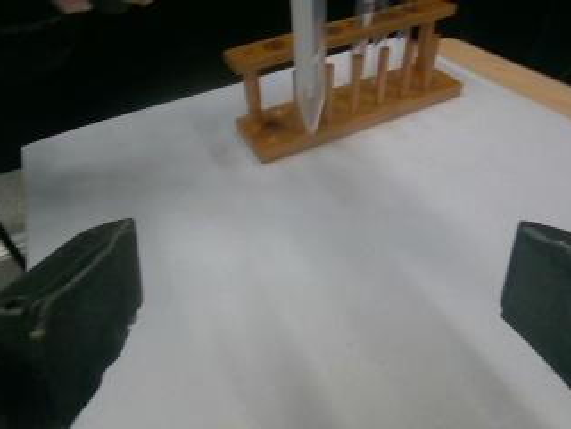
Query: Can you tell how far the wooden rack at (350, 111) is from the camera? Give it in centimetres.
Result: Close to 38.3 cm.
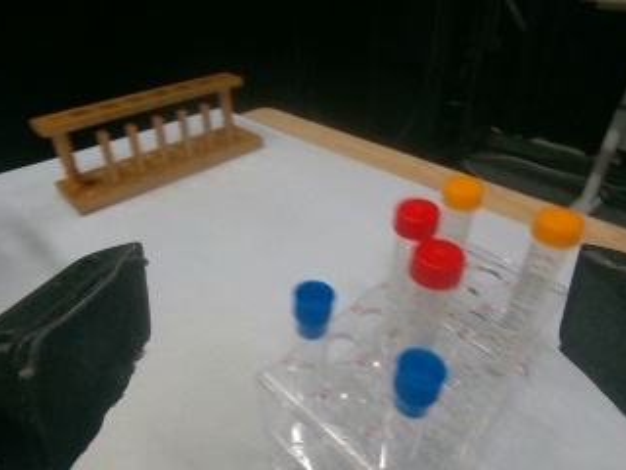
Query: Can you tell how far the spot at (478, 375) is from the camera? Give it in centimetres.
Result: Close to 18.7 cm.
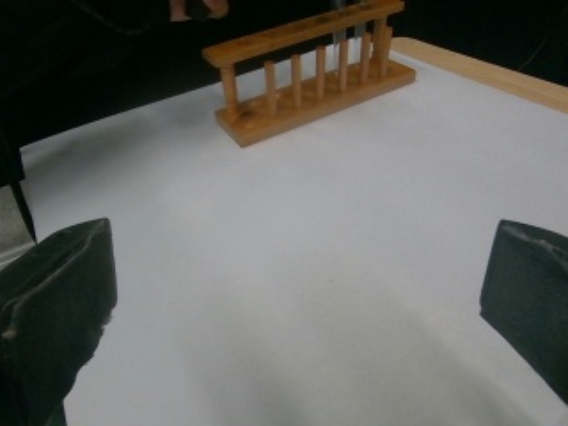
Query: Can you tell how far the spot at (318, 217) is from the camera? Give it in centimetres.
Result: Close to 31.6 cm.
